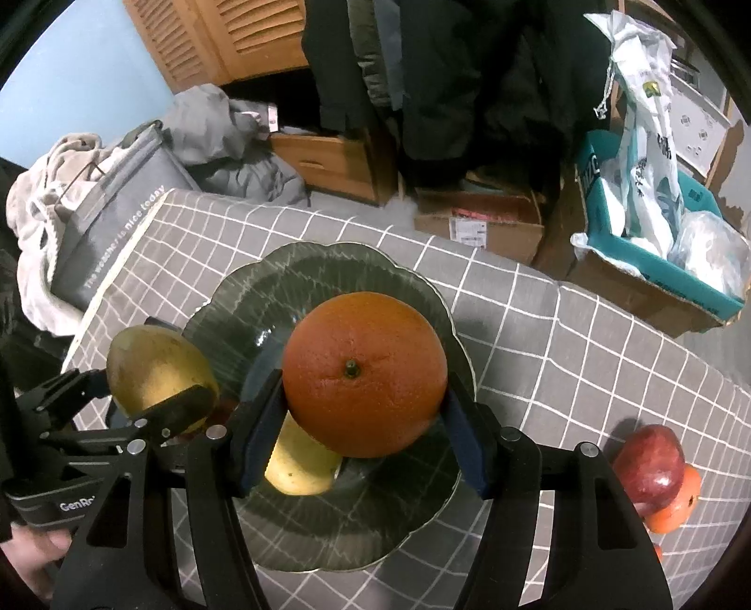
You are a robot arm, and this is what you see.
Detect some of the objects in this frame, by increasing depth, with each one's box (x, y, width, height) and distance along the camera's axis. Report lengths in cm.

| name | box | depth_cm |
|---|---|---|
| yellow fruit | [265, 412, 77, 84] | 14.9 |
| green glass bowl | [183, 242, 292, 330] | 17.0 |
| white plastic bag | [570, 232, 73, 46] | 29.0 |
| brown cardboard box | [414, 190, 130, 74] | 49.8 |
| gray jacket | [162, 84, 145, 122] | 54.6 |
| wooden drawer | [270, 134, 126, 69] | 66.0 |

